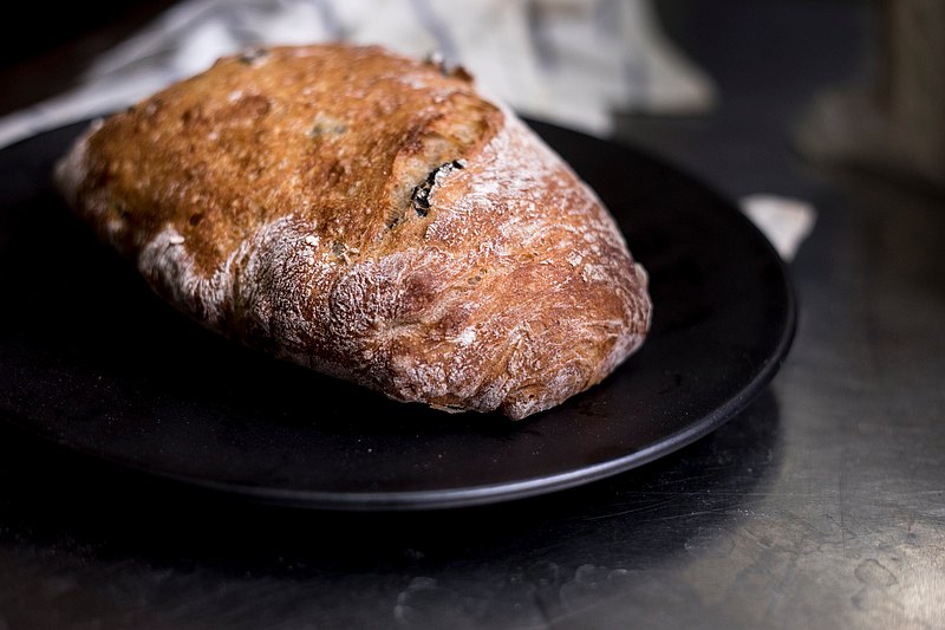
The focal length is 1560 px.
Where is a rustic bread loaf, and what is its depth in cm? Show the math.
Position in the image: (369, 229)
Edges: (85, 135), (647, 324)
Size in pixels = sqrt((647 - 85)**2 + (324 - 135)**2) = 593 px
True size ~ 17.5 cm
Distance from the camera = focal length * true size / size in pixels = 1560 * 17.5 / 593 = 46.0 cm
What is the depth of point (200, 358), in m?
0.470
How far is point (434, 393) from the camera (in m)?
0.437
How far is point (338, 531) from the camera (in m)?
0.431
